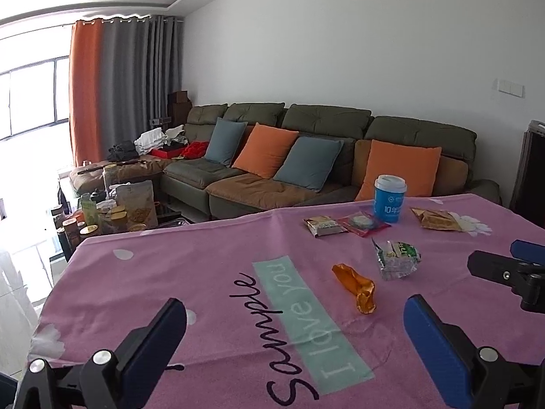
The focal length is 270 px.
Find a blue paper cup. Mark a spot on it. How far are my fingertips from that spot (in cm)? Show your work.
Where the fingertips would meet: at (294, 293), depth ≈ 13.1 cm
Blue paper cup: at (389, 198), depth ≈ 46.1 cm
Forward = object depth − fingertip depth = 46.1 − 13.1 = 33.0 cm
Right of the fingertips ≈ 16.9 cm
Down from the fingertips ≈ -7.7 cm
Distance = √(forward² + right² + down²) = √(33.0² + 16.9² + (-7.7)²) = 37.9 cm
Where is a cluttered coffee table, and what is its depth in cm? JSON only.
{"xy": [115, 211], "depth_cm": 89.4}
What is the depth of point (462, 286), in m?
0.297
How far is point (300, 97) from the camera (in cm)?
215.7
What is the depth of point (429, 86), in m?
1.481
